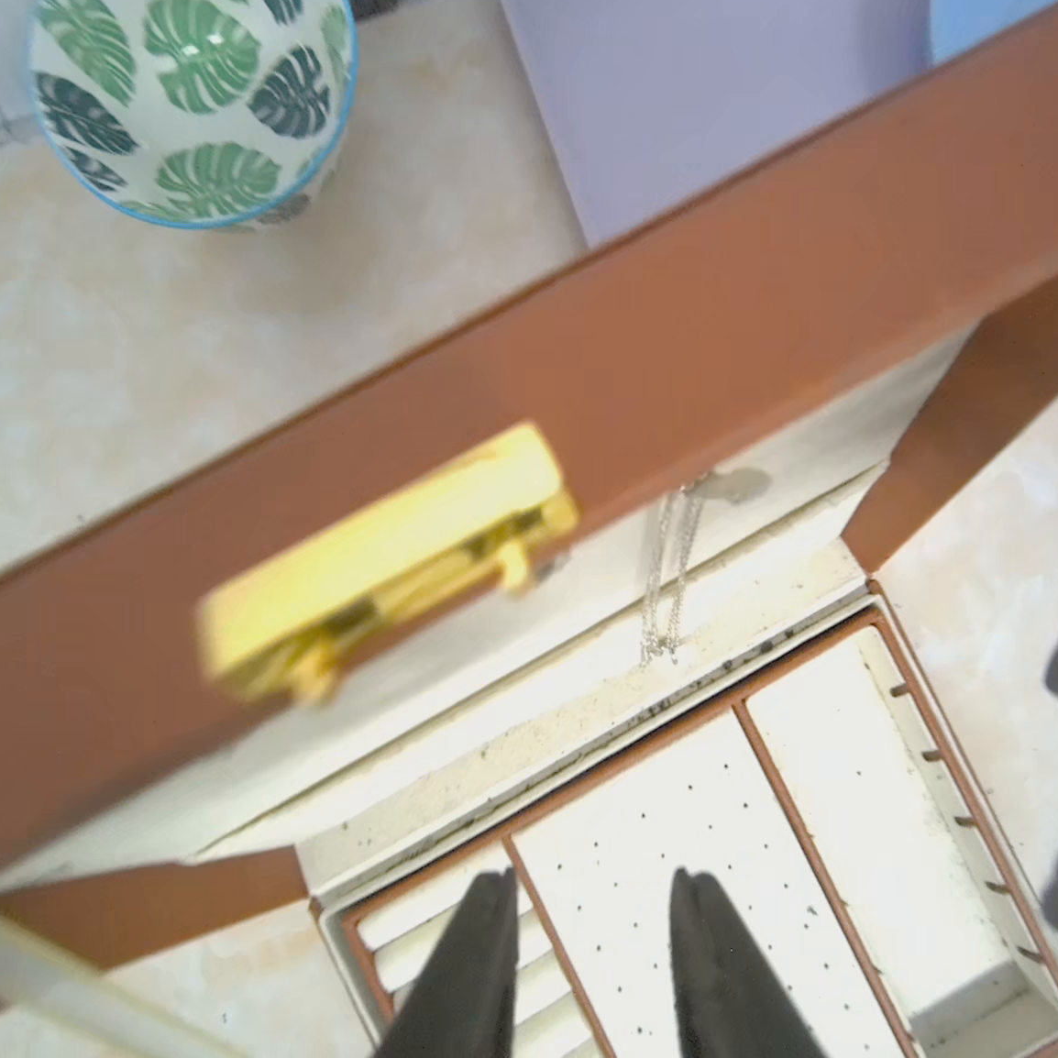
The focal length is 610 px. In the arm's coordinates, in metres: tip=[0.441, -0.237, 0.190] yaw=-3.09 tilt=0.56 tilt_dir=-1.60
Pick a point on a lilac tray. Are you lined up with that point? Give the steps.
Lilac tray: at (686, 59)
Spot straight below the gripper: (560, 729)
Error right in the picture ≈ 0.061 m
Error up in the picture ≈ 0.278 m
Picture right, in the arm's axes = (cos(yaw), sin(yaw)) = (cos(-3.09), sin(-3.09)) = (-0.999, -0.052)
Picture up, in the arm's axes = (-sin(yaw), cos(yaw)) = (0.052, -0.999)
Move = error right × picture right + error up × picture up = 0.061 × (-0.999, -0.052) + 0.278 × (0.052, -0.999) = (-0.046, -0.281) m
Goal = tip + move = (0.441, -0.237) + (-0.046, -0.281) = (0.395, -0.518) m
Distance to move = √((-0.046)² + (-0.281)²) = 0.285 m
Lined up (within 0.02 m)? 0.285 ≥ 0.02, so no
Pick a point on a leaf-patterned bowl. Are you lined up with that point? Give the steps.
Leaf-patterned bowl: at (191, 59)
Spot straight below the gripper: (560, 729)
Error right in the picture ≈ -0.157 m
Error up in the picture ≈ 0.260 m
Picture right, in the arm's axes = (cos(yaw), sin(yaw)) = (cos(-3.09), sin(-3.09)) = (-0.999, -0.052)
Picture up, in the arm's axes = (-sin(yaw), cos(yaw)) = (0.052, -0.999)
Move = error right × picture right + error up × picture up = -0.157 × (-0.999, -0.052) + 0.260 × (0.052, -0.999) = (0.170, -0.252) m
Goal = tip + move = (0.441, -0.237) + (0.170, -0.252) = (0.611, -0.489) m
Distance to move = √(0.170² + (-0.252)²) = 0.304 m
Lined up (within 0.02 m)? 0.304 ≥ 0.02, so no
